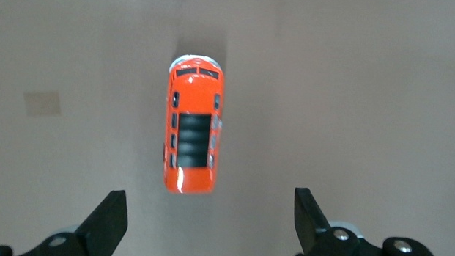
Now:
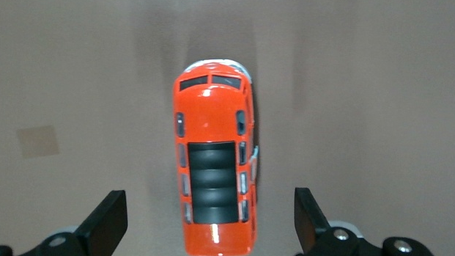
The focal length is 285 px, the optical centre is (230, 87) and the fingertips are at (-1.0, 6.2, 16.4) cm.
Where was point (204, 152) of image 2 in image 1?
[189, 120]
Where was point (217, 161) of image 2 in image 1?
[197, 126]
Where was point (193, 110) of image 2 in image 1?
[185, 91]
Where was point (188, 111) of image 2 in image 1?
[182, 91]
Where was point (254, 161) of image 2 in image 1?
[219, 128]
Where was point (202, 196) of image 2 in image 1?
[184, 148]
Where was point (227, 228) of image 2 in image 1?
[198, 171]
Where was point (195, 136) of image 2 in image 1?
[185, 108]
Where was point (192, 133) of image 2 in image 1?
[183, 106]
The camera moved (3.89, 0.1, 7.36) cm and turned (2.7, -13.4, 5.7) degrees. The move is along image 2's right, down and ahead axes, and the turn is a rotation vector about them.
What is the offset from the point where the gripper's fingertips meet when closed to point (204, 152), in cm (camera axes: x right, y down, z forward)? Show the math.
Same point in image 1: (189, 120)
Lens distortion: small
Without the rotation = (189, 120) rotated by (-2.7, 13.4, -5.7) degrees = (260, 134)
Parallax in x = 260 - 204 = 56 px
Pixels from centre = 260 - 230 = 30 px
Depth = (focal length * move right - pixels from centre * move ahead) / parallax = (285 * 3.89 - 30 * 7.36) / 56 = (1108.65 - 220.8) / 56 = 887.85 / 56 = 15.9 cm
Right of the camera = (x - centre x) * depth / focal length = (204 - 230) * 15.9 / 285 = -1.5 cm
Down from the camera = (y - centre y) * depth / focal length = (152 - 87) * 15.9 / 285 = 3.6 cm
Offset = (right, down, depth) - fingertips = (-1.5, 3.6, 15.9) - (-1.0, 6.2, 16.4) = (-0.5, -2.6, -0.5) cm
Would closing now pinch that exact spot? no
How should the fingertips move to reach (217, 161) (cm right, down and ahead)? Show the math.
Same point in image 1: (197, 126)
Lens distortion: small
Without the rotation = (197, 126) rotated by (-2.7, 13.4, -5.7) degrees = (269, 140)
Parallax in x = 269 - 217 = 52 px
Pixels from centre = 269 - 230 = 39 px
Depth = (focal length * move right - pixels from centre * move ahead) / parallax = (285 * 3.89 - 39 * 7.36) / 52 = (1108.65 - 287.04) / 52 = 821.61 / 52 = 15.8 cm
Right of the camera = (x - centre x) * depth / focal length = (217 - 230) * 15.8 / 285 = -0.7 cm
Down from the camera = (y - centre y) * depth / focal length = (161 - 87) * 15.8 / 285 = 4.1 cm
Offset = (right, down, depth) - fingertips = (-0.7, 4.1, 15.8) - (-1.0, 6.2, 16.4) = (0.3, -2.1, -0.6) cm
Would closing now pinch that exact spot? no
